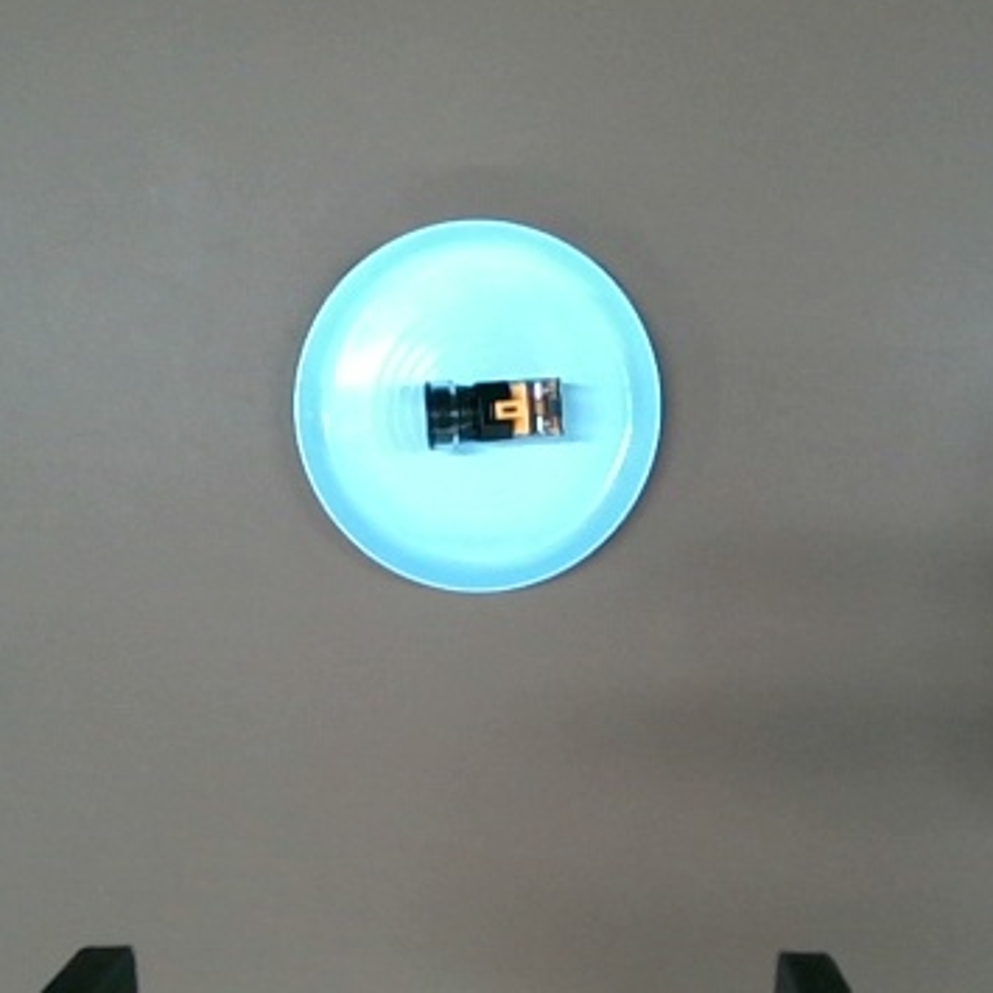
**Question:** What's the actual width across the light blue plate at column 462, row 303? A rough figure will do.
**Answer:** I'd estimate 19 centimetres.

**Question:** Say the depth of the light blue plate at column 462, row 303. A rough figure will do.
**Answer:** Roughly 55 centimetres.

